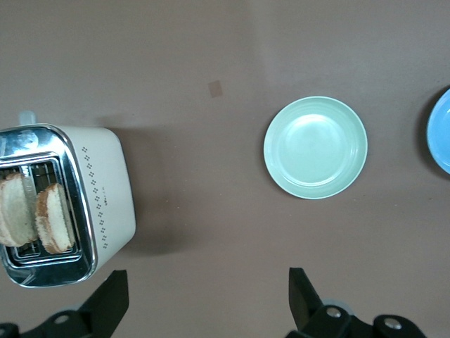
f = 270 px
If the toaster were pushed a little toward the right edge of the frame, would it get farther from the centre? no
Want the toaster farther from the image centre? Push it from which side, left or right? right
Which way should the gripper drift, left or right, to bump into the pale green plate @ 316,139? right
